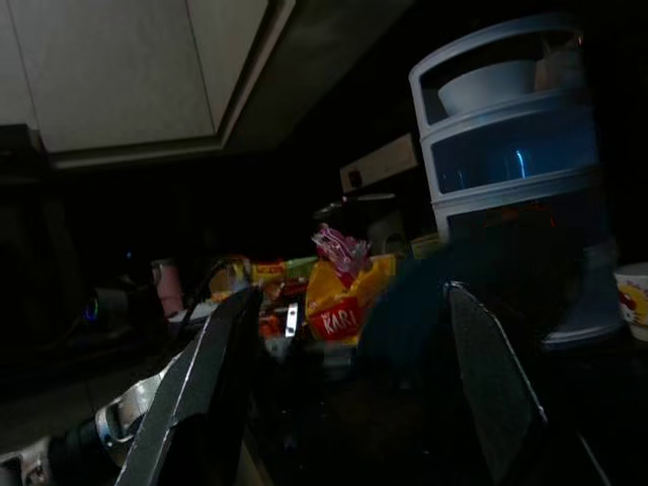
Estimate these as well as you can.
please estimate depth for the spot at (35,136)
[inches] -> 45.6 inches
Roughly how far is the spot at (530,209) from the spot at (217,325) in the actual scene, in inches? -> 20.6 inches
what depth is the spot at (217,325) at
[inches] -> 3.3 inches
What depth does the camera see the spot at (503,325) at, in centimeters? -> 8.0 centimeters
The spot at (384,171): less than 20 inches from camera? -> No
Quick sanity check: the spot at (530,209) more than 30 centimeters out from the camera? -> Yes
